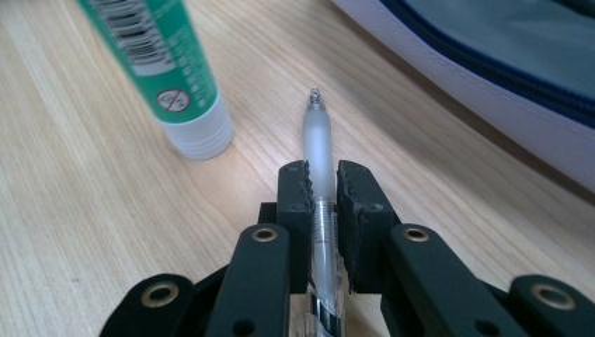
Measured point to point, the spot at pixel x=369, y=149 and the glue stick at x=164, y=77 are 0.080 m apart.
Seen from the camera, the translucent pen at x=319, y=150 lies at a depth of 0.099 m.
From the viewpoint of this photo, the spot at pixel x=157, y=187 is 0.123 m away.
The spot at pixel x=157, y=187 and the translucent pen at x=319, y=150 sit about 0.069 m from each other.
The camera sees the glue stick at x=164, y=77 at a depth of 0.088 m.
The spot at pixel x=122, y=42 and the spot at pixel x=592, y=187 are 0.145 m apart.
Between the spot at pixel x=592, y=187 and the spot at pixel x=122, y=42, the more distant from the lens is the spot at pixel x=592, y=187.
